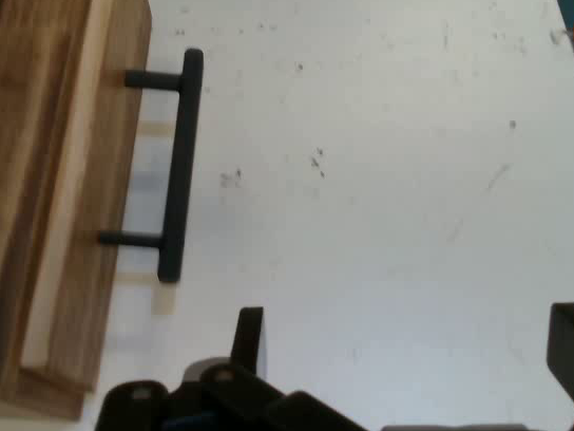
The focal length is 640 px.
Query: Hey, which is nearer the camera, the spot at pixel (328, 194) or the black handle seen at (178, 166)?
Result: the black handle seen at (178, 166)
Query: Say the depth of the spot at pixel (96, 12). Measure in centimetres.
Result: roughly 42.1 cm
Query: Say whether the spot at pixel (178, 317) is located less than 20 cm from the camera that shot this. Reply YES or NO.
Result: NO
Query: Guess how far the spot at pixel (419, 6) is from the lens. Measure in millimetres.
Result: roughly 580 mm
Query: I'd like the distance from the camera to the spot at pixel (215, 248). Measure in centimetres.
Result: roughly 49.1 cm
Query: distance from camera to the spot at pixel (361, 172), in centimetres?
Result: roughly 51.7 cm
